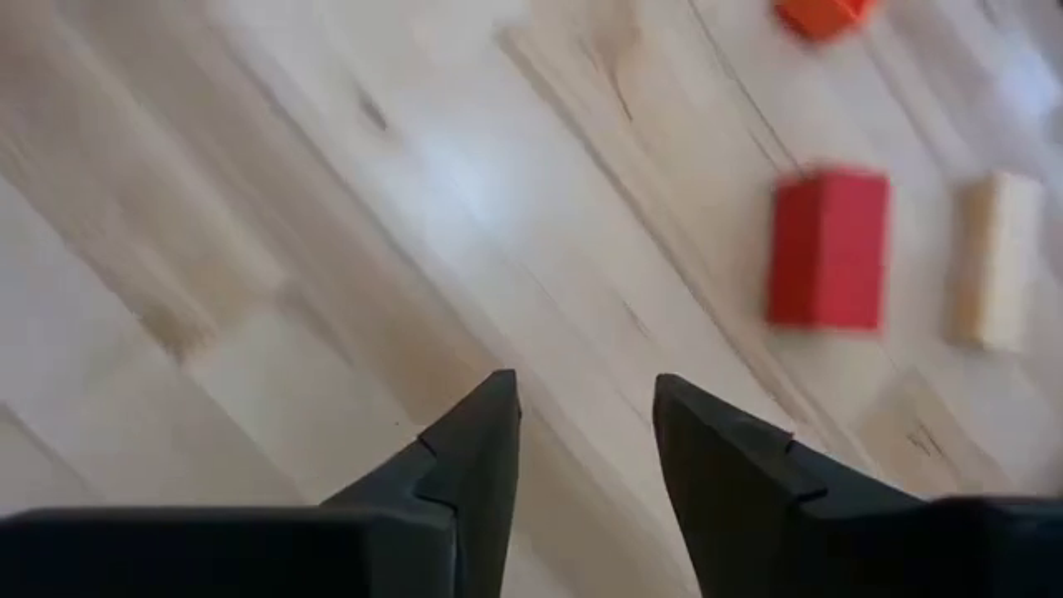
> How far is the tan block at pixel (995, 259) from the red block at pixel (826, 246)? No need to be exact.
Measured in 3D, the distance from the tan block at pixel (995, 259) to the red block at pixel (826, 246) is 10 centimetres.
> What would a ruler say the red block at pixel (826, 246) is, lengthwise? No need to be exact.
The estimate for the length of the red block at pixel (826, 246) is 6 centimetres.
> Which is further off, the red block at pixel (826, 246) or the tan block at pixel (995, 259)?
Ranking the red block at pixel (826, 246) and the tan block at pixel (995, 259) by depth, the farther comes out as the tan block.
